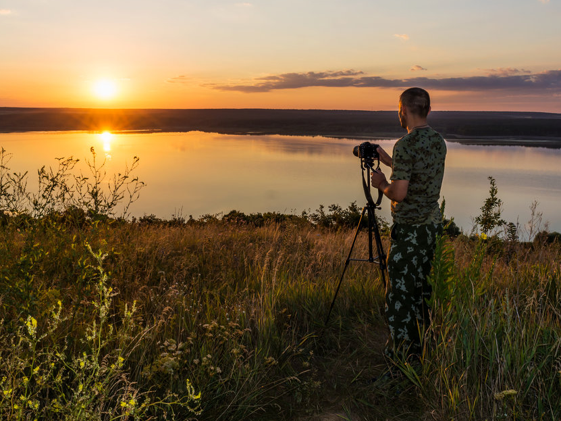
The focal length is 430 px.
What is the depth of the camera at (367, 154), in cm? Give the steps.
Endpoints: (353, 154), (379, 154)
True size ≈ 23.1 cm
Size in pixels = 379 - 353 = 26 px
Depth = focal length × true size / size in pixels = 430 × 23.1 / 26 = 382.0 cm
